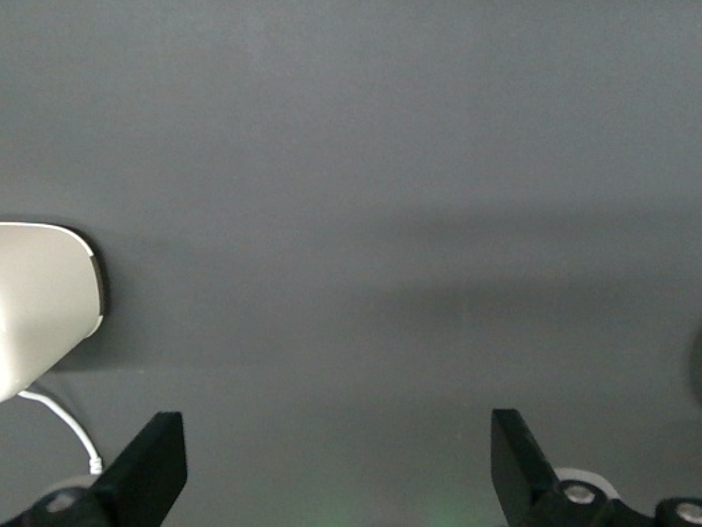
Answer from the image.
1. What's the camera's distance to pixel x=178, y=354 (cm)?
62.4 cm
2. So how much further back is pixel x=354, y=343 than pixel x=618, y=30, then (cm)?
11.9 cm
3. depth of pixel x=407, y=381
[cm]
62.4 cm
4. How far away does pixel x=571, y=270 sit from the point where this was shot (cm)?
57.2 cm
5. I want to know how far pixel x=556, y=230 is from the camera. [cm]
55.9 cm
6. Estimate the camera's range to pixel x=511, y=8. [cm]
49.0 cm
